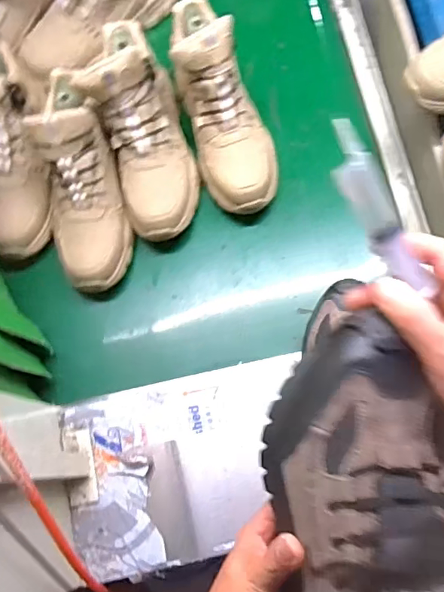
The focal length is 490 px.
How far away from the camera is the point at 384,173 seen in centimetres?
89.4

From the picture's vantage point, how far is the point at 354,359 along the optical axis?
29.7 centimetres

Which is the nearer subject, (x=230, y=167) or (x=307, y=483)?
(x=307, y=483)

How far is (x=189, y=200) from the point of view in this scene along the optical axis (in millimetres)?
747

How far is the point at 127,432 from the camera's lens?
660 mm

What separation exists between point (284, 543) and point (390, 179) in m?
0.742

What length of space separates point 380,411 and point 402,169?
69.8 cm

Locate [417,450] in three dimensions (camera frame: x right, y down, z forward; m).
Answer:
(0.120, 0.095, 0.283)

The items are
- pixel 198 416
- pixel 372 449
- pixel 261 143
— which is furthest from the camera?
pixel 261 143

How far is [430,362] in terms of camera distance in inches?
10.94

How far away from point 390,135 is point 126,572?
829mm

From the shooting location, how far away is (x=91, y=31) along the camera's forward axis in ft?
2.726

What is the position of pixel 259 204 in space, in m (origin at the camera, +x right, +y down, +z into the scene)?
(0.056, -0.126, 0.725)

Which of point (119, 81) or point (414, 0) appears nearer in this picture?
point (119, 81)

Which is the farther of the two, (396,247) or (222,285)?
(222,285)

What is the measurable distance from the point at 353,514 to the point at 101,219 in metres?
0.560

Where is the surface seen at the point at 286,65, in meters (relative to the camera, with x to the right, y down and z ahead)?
(0.107, -0.365, 0.844)

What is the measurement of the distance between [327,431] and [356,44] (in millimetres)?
905

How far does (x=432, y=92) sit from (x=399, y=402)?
0.615 m

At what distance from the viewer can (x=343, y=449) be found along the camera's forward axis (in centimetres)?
29.1

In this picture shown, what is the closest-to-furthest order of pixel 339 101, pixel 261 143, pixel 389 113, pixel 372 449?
pixel 372 449 → pixel 261 143 → pixel 339 101 → pixel 389 113

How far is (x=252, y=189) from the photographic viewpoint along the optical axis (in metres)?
0.711

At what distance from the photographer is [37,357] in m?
0.667
